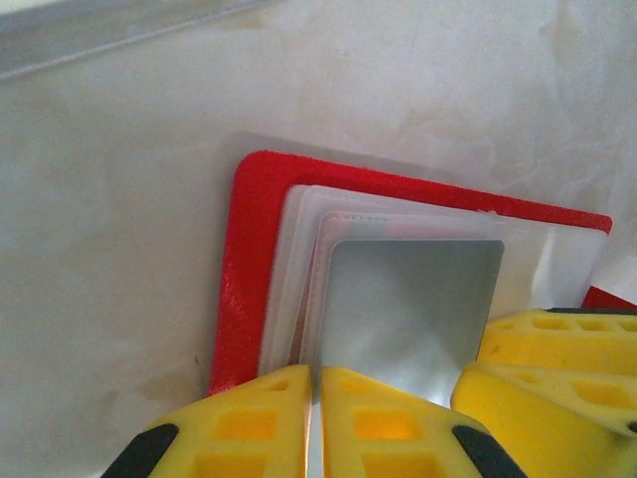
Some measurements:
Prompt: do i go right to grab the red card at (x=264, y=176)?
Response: no

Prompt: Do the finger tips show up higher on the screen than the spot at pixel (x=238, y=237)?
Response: no

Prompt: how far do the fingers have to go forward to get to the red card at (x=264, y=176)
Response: 7 mm

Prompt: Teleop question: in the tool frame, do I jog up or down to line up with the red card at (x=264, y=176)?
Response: up

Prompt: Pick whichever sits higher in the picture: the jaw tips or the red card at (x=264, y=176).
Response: the red card at (x=264, y=176)

